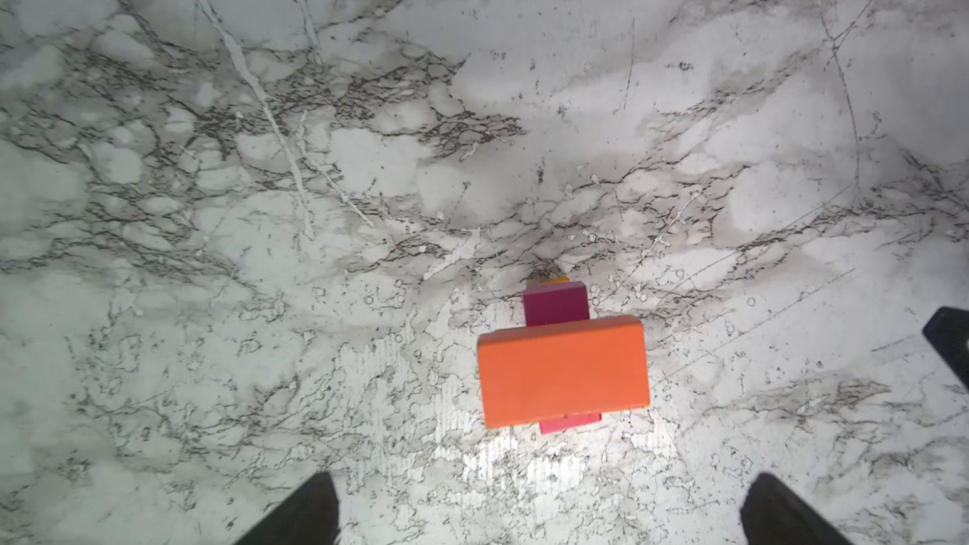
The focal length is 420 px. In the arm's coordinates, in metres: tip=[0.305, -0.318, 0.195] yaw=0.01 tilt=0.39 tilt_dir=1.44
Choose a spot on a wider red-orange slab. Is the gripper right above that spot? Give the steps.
Wider red-orange slab: pixel (561, 369)
Where the gripper would land: (525, 397)
Error right in the picture ≈ 0.013 m
Error up in the picture ≈ 0.010 m
Picture right, in the arm's axes = (cos(yaw), sin(yaw)) = (cos(0.01), sin(0.01)) = (1.000, 0.010)
Picture up, in the arm's axes = (-sin(yaw), cos(yaw)) = (-0.010, 1.000)
Move = error right · picture right + error up · picture up = 0.013 · (1.000, 0.010) + 0.010 · (-0.010, 1.000) = (0.013, 0.010) m
Target = tip + move = (0.305, -0.318) + (0.013, 0.010) = (0.318, -0.308) m
Length of the move = √(0.013² + 0.010²) = 0.016 m
Lined up (within 0.02 m)? 0.016 < 0.02, so yes
